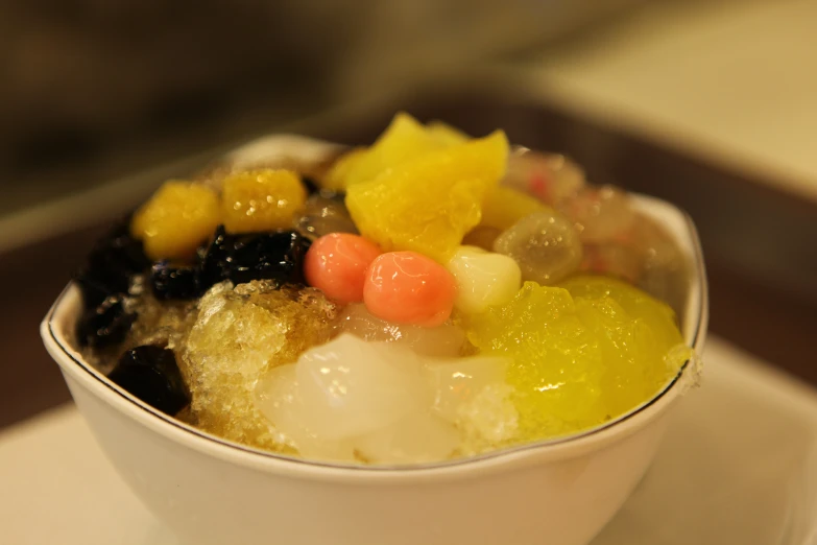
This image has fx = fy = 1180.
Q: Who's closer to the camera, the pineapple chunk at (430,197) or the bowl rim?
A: The bowl rim.
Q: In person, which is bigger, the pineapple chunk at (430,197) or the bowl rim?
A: The bowl rim.
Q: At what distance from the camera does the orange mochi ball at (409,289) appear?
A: Approximately 23.7 cm.
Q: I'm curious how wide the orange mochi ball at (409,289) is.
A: Approximately 1.8 cm.
